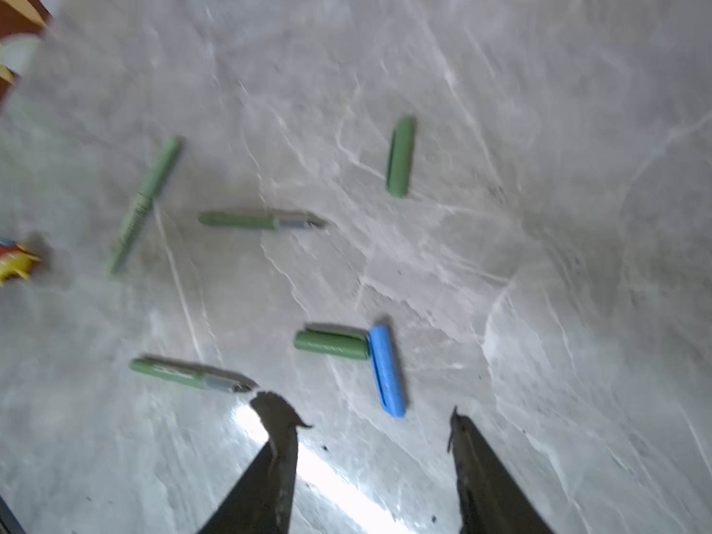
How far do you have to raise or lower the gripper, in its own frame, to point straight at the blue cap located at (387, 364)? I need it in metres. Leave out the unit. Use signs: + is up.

-0.077

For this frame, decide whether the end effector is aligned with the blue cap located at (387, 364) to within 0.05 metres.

no

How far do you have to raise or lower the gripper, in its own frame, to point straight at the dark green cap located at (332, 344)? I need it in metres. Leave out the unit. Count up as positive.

-0.075

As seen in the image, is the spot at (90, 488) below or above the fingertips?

below

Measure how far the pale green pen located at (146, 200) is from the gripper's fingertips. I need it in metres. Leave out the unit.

0.327

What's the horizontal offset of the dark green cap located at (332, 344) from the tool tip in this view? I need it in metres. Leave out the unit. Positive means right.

-0.026

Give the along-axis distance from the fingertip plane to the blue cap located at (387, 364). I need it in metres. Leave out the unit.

0.104

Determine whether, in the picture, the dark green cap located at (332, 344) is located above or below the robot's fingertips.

above

